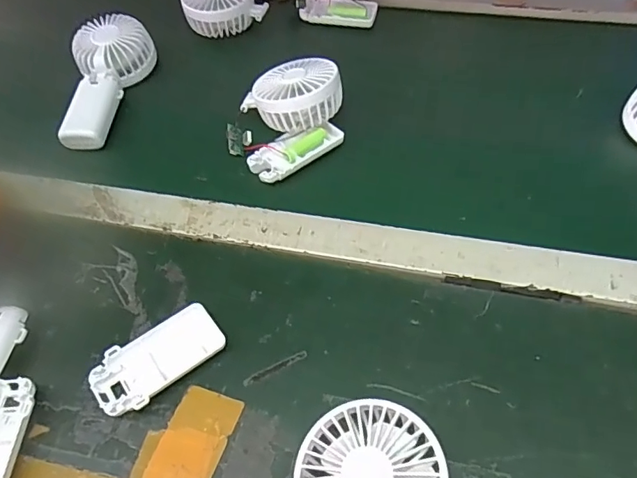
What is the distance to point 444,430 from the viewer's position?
0.344 m

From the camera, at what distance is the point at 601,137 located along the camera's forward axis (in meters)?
0.502

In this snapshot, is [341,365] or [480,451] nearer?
[480,451]

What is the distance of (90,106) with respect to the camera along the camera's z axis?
526 millimetres

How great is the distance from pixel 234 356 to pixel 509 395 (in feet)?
0.670

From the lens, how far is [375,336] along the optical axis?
1.269 ft

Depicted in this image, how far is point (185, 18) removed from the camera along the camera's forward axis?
622 millimetres

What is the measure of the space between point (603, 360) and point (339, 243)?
0.220 meters

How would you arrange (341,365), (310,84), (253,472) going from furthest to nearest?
(310,84) > (341,365) > (253,472)

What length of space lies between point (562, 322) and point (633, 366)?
5.5 cm

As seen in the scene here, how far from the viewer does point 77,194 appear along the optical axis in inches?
18.73

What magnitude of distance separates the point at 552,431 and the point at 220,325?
249mm

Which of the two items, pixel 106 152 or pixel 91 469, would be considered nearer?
pixel 91 469

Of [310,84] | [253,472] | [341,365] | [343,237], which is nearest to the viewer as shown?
[253,472]

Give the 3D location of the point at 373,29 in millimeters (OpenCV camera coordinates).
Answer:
(67, -256, 612)

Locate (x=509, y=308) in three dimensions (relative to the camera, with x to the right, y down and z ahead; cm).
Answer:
(15.1, 5.5, 39.5)

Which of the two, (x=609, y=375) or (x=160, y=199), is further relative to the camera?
(x=160, y=199)

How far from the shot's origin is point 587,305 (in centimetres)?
39.2

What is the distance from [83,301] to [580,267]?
16.00 inches

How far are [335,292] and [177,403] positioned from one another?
0.147 meters

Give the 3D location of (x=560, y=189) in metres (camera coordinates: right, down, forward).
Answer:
(0.246, -0.051, 0.508)

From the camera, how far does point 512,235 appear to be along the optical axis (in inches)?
20.45

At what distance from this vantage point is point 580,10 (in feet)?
1.975
